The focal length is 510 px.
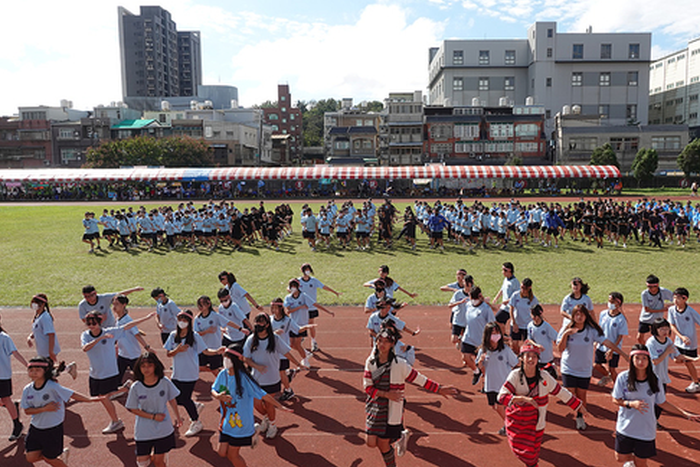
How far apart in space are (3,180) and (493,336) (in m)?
60.1

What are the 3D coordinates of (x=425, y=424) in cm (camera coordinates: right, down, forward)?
(109, 274, 728)

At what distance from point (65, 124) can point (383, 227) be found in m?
68.8

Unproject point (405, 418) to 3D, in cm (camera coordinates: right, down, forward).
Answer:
(82, 272, 747)

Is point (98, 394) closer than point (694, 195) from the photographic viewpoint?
Yes

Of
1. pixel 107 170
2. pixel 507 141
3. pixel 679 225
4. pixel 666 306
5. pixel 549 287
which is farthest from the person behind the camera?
pixel 507 141

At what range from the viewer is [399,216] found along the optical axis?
32.7 m

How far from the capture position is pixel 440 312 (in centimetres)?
1288

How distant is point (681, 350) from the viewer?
25.9 ft

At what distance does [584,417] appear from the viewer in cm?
714

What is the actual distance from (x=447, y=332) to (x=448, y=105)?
67.7m

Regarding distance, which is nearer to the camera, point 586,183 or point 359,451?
point 359,451

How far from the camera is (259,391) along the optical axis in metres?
5.80

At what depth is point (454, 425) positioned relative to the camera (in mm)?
7185

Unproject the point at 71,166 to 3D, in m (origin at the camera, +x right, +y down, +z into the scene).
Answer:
(-39.41, -9.49, 75.05)

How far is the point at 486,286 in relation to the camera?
15.2 meters

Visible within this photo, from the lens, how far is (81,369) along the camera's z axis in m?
9.82

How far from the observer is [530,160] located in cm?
6428

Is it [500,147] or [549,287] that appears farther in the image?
[500,147]

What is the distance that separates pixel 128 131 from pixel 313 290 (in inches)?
2842

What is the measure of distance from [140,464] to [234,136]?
68987 mm

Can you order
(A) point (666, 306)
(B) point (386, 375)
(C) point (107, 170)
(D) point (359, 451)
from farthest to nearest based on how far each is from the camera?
(C) point (107, 170), (A) point (666, 306), (D) point (359, 451), (B) point (386, 375)

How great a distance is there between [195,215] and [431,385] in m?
19.8
